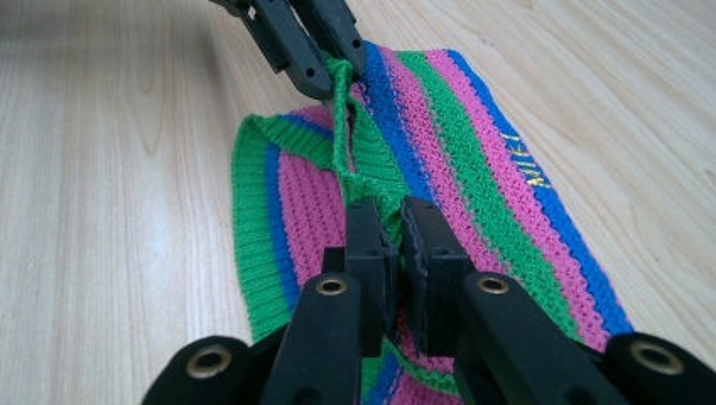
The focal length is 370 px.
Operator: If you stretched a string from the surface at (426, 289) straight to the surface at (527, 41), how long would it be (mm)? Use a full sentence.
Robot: The surface at (426, 289) and the surface at (527, 41) sit about 266 mm from each other.
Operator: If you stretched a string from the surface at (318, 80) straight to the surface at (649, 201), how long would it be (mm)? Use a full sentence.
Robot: The surface at (318, 80) and the surface at (649, 201) sit about 190 mm from each other.
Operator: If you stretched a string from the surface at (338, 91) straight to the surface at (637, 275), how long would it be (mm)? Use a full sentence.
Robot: The surface at (338, 91) and the surface at (637, 275) sit about 164 mm from each other.
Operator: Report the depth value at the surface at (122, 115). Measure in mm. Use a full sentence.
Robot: The range from the camera to the surface at (122, 115) is 206 mm.
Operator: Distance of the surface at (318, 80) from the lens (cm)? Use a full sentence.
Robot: The surface at (318, 80) lies at roughly 13 cm from the camera.
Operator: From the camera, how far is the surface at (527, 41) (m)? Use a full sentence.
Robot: Relative to the camera, the surface at (527, 41) sits at a depth of 0.27 m.
